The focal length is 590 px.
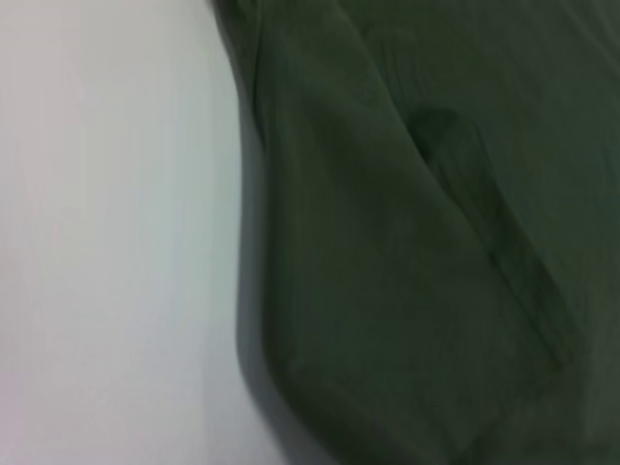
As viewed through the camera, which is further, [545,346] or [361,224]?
[545,346]

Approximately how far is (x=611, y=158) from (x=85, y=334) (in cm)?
32.2

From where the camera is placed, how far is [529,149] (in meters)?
0.306

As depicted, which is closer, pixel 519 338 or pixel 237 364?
pixel 237 364

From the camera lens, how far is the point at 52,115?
0.171 meters

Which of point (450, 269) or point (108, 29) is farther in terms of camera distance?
point (450, 269)

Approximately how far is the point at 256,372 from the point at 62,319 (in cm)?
6.1

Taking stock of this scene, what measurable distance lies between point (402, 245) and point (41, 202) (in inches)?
5.04

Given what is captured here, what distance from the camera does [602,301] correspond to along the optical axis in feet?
1.001

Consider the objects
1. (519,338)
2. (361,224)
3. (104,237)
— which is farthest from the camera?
(519,338)

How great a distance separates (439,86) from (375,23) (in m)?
0.042

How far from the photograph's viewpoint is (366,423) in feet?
0.661

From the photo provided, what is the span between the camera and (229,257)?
19.2 centimetres

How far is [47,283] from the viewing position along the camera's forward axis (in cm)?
15.9

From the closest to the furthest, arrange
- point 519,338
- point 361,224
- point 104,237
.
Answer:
1. point 104,237
2. point 361,224
3. point 519,338

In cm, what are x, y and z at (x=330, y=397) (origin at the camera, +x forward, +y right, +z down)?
(19.5, 0.9, 5.3)

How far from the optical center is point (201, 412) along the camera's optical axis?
173 millimetres

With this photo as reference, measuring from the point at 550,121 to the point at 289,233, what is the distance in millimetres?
202

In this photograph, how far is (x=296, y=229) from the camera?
0.199 meters

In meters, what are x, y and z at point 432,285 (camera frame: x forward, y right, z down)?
(0.235, 0.051, 0.019)

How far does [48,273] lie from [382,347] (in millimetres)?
114

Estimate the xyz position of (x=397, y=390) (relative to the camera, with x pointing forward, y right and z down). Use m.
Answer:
(0.213, 0.034, 0.056)

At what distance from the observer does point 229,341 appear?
18.4 centimetres
